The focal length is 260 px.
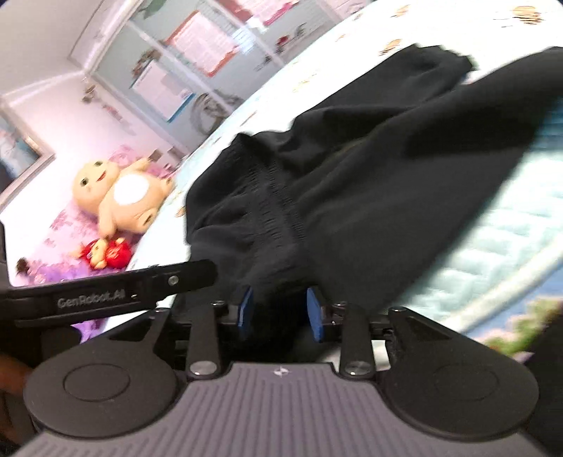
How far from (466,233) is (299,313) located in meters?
0.12

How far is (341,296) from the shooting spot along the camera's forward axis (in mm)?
184

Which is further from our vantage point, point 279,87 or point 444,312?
point 279,87

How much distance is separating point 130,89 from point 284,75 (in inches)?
76.68

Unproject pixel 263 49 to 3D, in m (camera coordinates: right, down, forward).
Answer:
(-0.173, -1.606, 1.912)

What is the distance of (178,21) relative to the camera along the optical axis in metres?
1.66

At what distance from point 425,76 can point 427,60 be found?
0.04 m

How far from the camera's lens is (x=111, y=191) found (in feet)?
3.95

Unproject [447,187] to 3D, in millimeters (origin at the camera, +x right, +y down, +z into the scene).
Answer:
(120, -32, 164)

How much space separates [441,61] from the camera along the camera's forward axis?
221 millimetres

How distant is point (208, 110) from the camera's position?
7.521ft

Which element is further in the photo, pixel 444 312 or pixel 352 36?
pixel 352 36

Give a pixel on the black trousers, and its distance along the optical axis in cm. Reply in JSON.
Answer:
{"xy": [352, 183], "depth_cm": 23.9}

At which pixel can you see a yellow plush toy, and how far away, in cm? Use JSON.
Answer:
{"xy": [120, 192], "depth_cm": 122.2}

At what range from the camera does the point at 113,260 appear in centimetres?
104.8

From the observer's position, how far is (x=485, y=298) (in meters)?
0.11

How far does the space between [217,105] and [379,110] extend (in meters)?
2.40

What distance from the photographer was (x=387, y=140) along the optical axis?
21.3 cm

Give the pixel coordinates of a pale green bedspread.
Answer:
[510,225]

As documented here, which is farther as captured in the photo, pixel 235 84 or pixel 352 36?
pixel 235 84
